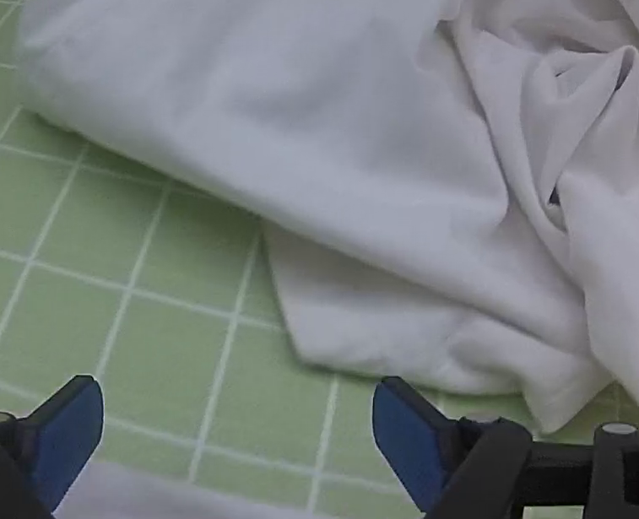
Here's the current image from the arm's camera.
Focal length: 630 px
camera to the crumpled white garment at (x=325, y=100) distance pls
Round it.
20 cm.
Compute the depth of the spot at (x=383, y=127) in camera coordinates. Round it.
20 cm.
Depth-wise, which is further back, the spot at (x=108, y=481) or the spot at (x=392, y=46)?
The spot at (x=392, y=46).
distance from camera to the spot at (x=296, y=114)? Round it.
20 cm.
